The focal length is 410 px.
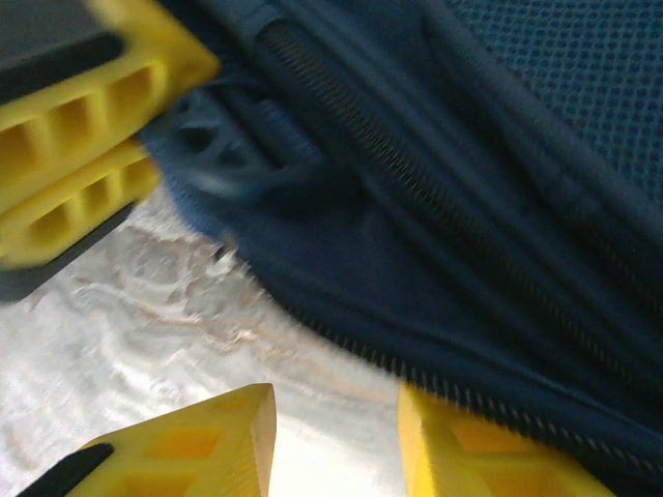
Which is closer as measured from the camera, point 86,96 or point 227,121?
point 86,96

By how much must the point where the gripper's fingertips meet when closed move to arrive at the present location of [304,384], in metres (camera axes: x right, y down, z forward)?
(-0.014, 0.025, 0.087)

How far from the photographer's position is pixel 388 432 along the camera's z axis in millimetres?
167

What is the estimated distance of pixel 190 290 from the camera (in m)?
0.206

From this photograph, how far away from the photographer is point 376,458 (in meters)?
0.167

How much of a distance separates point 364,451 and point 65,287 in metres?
0.191

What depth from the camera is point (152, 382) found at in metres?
0.206

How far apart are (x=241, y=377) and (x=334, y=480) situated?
0.201ft

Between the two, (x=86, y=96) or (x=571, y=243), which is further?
(x=571, y=243)

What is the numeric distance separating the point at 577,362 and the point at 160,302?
18.8 centimetres

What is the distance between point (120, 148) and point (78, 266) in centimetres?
18.1

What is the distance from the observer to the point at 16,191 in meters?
0.066

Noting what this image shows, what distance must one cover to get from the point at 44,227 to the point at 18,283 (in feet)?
0.044

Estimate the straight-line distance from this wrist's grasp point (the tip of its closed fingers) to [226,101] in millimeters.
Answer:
75

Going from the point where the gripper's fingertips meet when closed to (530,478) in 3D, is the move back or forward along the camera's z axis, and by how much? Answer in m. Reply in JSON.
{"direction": "back", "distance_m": 0.034}

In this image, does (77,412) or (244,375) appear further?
(77,412)

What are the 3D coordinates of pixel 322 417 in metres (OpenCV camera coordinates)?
(-0.004, 0.074, 0.176)

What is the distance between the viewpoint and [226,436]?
0.222 ft

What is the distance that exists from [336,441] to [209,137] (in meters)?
0.139

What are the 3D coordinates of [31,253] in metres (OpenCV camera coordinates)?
(-0.060, 0.001, 0.079)

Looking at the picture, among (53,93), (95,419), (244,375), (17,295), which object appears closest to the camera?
(53,93)

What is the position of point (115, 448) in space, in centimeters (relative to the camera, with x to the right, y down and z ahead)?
(-3.5, 3.2, 6.4)

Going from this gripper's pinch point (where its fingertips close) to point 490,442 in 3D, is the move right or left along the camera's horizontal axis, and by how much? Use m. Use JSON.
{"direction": "right", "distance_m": 0.025}

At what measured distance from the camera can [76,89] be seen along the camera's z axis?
6.5cm

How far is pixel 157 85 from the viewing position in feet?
0.269

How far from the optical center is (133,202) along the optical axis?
0.102m

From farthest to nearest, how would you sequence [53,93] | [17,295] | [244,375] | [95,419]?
[95,419]
[244,375]
[17,295]
[53,93]
